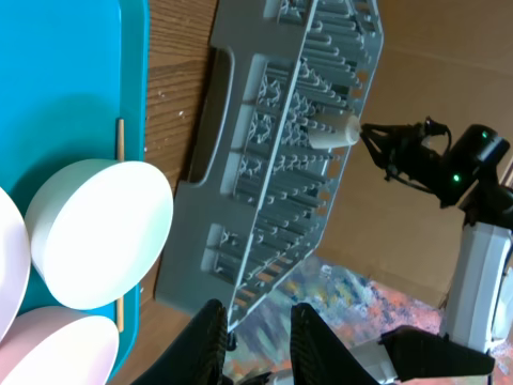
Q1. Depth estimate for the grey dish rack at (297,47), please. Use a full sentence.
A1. The distance from the camera to the grey dish rack comes out to 32.8 centimeters.

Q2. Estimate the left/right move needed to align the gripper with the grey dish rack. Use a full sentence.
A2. For the fingers to line up with the grey dish rack, the hand should shift 3.6 centimeters right.

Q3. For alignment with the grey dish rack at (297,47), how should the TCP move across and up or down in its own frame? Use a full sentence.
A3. To center the grey dish rack at (297,47) on the tool axis, the gripper moves 3.6 centimeters right and 5.2 centimeters up.

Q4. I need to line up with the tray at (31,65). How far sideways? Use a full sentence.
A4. To be in line with the tray at (31,65), the fingertips should slide 14.3 centimeters left.

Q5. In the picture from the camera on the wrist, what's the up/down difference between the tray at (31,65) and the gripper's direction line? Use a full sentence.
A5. In the gripper's frame, the tray at (31,65) sits relative to its pointing line, up or down, at 4.9 centimeters up.

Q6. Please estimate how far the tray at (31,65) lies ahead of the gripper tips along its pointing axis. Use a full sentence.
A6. To be level with the tray at (31,65), the gripper must still advance 15.8 centimeters.

